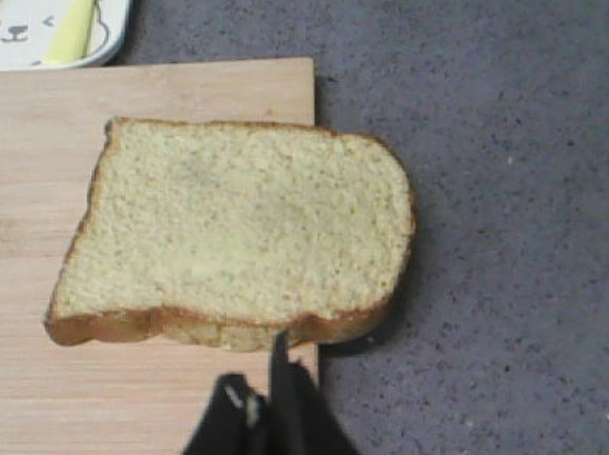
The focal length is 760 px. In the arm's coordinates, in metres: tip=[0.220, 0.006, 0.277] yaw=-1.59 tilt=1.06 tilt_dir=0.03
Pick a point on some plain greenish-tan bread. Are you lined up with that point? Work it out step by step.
Plain greenish-tan bread: at (227, 234)
Spot straight below the gripper: below the image
Error right in the image ≈ -0.028 m
Error up in the image ≈ 0.148 m
Image right, in the arm's axes = (cos(yaw), sin(yaw)) = (cos(-1.59), sin(-1.59)) = (-0.019, -1.000)
Image up, in the arm's axes = (-sin(yaw), cos(yaw)) = (1.000, -0.019)
Move = error right × image right + error up × image up = -0.028 × (-0.019, -1.000) + 0.148 × (1.000, -0.019) = (0.149, 0.025) m
Target = tip + move = (0.220, 0.006) + (0.149, 0.025) = (0.369, 0.031) m
Length of the move = √(0.149² + 0.025²) = 0.151 m
Lined up (within 0.02 m)? 0.151 ≥ 0.02, so no
